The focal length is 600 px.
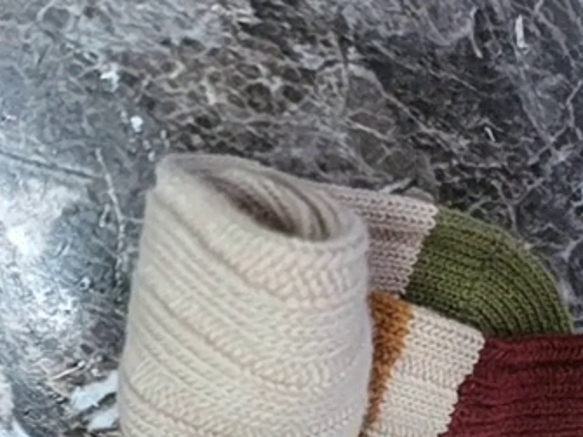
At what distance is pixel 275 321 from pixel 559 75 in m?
0.073

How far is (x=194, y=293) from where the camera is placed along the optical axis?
7.0cm

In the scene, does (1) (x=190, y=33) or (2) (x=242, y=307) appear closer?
(2) (x=242, y=307)

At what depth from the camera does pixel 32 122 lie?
0.302 ft

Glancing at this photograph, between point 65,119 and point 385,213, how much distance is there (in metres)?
0.055

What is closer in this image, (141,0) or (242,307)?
(242,307)

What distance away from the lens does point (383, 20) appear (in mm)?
97

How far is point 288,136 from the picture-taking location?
0.098 meters

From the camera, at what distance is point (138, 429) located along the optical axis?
0.073 m

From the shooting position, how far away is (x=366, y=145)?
100mm

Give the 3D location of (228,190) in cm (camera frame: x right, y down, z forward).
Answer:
(-0.8, -0.4, 7.6)

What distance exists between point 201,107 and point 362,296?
4.1 centimetres

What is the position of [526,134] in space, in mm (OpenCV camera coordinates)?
(44, -15, 104)

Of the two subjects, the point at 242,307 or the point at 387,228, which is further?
the point at 387,228

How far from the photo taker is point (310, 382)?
0.236 ft

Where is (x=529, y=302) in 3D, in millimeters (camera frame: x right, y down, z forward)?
(42, 14, 99)

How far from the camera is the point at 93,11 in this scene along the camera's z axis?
0.090m

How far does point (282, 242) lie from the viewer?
7.0 centimetres

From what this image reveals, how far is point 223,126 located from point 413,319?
0.043 metres

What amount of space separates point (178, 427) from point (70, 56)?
0.061m
